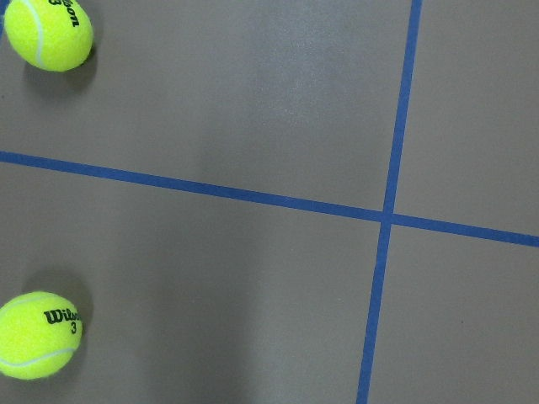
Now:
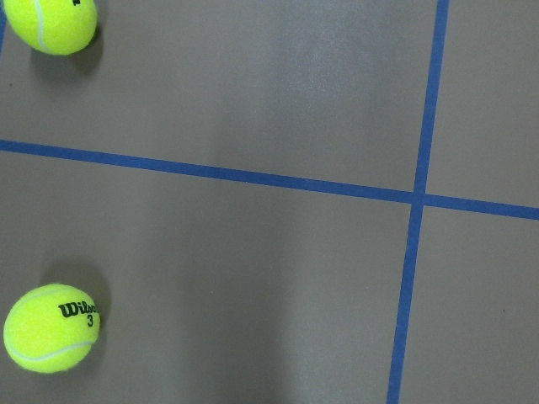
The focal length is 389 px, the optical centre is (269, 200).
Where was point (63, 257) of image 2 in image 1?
[47, 266]
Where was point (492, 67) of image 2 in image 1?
[453, 102]
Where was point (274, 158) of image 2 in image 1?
[256, 176]
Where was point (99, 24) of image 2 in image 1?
[94, 45]
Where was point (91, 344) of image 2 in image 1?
[73, 351]
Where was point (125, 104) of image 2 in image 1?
[116, 120]
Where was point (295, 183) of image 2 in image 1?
[275, 200]
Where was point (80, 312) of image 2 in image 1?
[64, 319]
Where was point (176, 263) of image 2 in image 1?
[159, 274]
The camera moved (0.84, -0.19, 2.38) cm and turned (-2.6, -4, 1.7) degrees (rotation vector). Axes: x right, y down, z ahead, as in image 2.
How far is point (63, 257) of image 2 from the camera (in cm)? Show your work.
Match in image 1: (47, 266)
Lens distortion: small
Without the rotation = (47, 266) rotated by (2.6, 4, -1.7) degrees = (85, 252)
Shift in x = 85 - 63 = 22 px
Pixels from centre = 85 - 269 = -184 px
Depth = (focal length · move right - pixels from centre · move ahead) / shift = (389 · 0.84 - (-184) · 2.38) / 22 = (326.76 - (-437.92)) / 22 = 764.68 / 22 = 34.8 cm
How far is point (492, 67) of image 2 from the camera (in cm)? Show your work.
Match in image 1: (453, 102)
Lens distortion: small
Without the rotation = (453, 102) rotated by (2.6, 4, -1.7) degrees = (487, 73)
Shift in y = 73 - 67 = 6 px, too small to triangulate
Depth ≈ 33.8 cm
